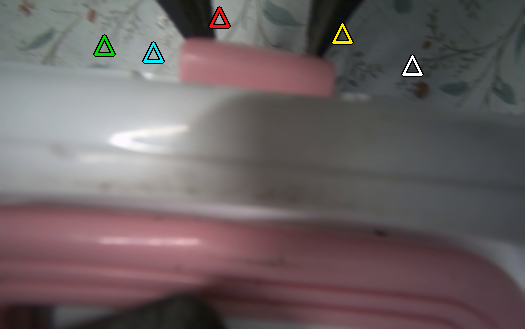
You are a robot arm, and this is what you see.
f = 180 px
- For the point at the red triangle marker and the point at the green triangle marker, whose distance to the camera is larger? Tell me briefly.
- I think the point at the green triangle marker.
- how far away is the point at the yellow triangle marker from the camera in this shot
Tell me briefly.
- Its depth is about 13.8 centimetres.
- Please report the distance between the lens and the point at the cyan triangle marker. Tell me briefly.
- I'd estimate 13.8 centimetres.
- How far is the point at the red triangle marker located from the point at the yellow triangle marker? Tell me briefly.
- The distance is about 11.5 centimetres.
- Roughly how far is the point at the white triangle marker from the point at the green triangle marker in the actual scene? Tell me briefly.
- The distance is about 23.3 centimetres.
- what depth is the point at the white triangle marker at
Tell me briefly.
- Depth: 14.2 centimetres.
